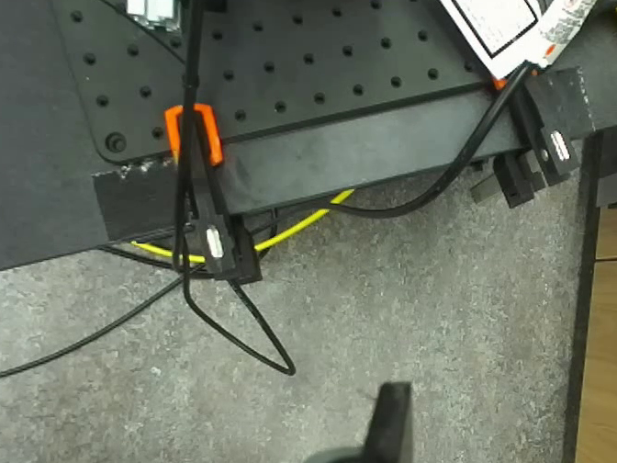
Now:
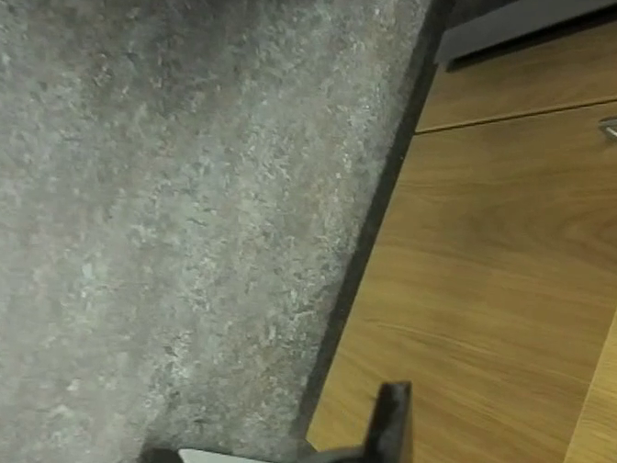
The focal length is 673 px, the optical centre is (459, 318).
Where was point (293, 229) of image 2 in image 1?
[519, 354]
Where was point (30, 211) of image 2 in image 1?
[345, 395]
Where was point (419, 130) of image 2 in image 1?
[598, 258]
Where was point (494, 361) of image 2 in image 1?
out of view
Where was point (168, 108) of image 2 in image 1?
[412, 295]
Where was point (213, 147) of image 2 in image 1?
[448, 312]
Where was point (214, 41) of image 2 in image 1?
[431, 237]
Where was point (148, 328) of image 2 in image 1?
[436, 455]
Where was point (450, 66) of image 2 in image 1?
[610, 206]
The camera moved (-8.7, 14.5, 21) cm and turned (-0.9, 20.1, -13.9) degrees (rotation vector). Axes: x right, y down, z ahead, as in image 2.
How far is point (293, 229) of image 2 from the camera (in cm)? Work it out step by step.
In image 1: (519, 354)
Lens distortion: small
With the camera's turn undone = (519, 354) rotated by (0.9, -20.1, 13.9) degrees = (271, 329)
Parallax in y = 329 - 229 = 100 px
Pixels from centre = 329 - 318 = 11 px
Depth = (focal length · move down - pixels from centre · move ahead) / parallax = (673 · 14.5 - 11 · 21) / 100 = (9758.5 - 231) / 100 = 9527.5 / 100 = 95.3 cm
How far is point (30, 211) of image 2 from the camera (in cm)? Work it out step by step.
In image 1: (345, 395)
Lens distortion: small
With the camera's turn undone = (345, 395) rotated by (0.9, -20.1, 13.9) degrees = (61, 329)
Parallax in y = 329 - 211 = 118 px
Pixels from centre = 329 - 318 = 11 px
Depth = (focal length · move down - pixels from centre · move ahead) / parallax = (673 · 14.5 - 11 · 21) / 118 = (9758.5 - 231) / 118 = 9527.5 / 118 = 80.7 cm
